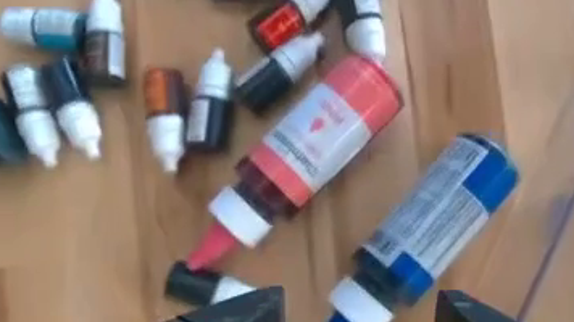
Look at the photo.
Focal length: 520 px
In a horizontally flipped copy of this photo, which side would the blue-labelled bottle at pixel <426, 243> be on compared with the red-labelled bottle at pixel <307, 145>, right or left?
left
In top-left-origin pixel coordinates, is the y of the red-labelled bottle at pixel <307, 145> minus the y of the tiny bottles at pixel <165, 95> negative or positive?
positive
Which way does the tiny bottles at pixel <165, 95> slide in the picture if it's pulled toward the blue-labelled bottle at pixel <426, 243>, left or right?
right
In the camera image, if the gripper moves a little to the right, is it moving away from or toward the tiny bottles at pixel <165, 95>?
away from
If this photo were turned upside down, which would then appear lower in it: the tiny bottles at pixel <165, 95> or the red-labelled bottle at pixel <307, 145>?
the tiny bottles
